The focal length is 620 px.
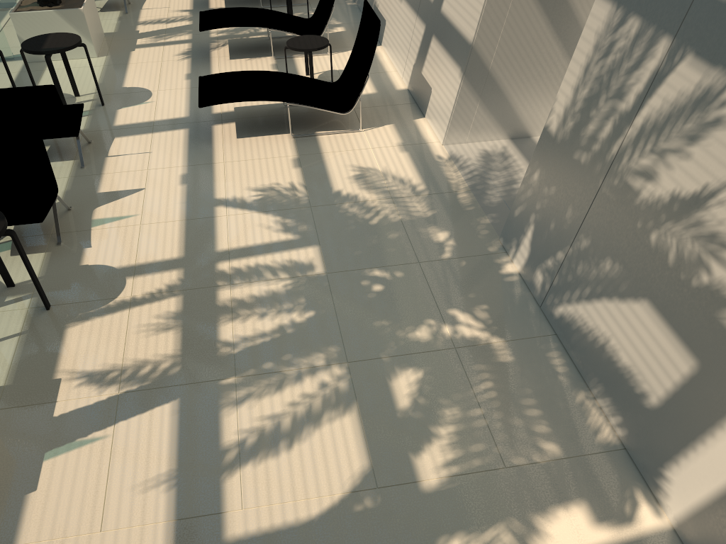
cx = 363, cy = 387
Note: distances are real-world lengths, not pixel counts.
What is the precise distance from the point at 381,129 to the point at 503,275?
3.07 m

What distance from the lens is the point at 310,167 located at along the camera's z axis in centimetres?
669

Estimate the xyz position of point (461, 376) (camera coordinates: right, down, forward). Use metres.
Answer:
(0.71, -0.08, 4.45)

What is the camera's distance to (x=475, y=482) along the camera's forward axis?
381 cm

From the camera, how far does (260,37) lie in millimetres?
9723

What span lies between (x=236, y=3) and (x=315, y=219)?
748 cm

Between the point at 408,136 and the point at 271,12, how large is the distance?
12.9 feet

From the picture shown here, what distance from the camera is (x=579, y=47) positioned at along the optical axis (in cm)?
452

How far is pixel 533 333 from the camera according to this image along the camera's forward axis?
475cm

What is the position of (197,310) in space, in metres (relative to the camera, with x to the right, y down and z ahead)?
(-1.34, -0.62, 5.01)

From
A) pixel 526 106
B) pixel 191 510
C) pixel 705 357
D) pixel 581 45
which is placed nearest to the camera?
pixel 705 357

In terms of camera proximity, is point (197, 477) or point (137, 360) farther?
point (137, 360)

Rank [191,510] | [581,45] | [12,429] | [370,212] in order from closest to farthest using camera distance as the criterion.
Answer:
1. [191,510]
2. [12,429]
3. [581,45]
4. [370,212]

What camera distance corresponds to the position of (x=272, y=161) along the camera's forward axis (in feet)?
22.3

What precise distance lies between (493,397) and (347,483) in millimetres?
1234

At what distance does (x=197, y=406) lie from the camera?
14.0 ft

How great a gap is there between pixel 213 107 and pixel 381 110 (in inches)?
84.5

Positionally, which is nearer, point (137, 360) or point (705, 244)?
point (705, 244)

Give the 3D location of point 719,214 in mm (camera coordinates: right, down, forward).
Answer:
(1897, -915, 3285)

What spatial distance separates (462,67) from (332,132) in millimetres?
1635

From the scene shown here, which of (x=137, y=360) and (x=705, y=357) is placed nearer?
(x=705, y=357)

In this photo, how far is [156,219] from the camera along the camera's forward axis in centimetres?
599

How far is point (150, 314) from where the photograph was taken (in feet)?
16.4
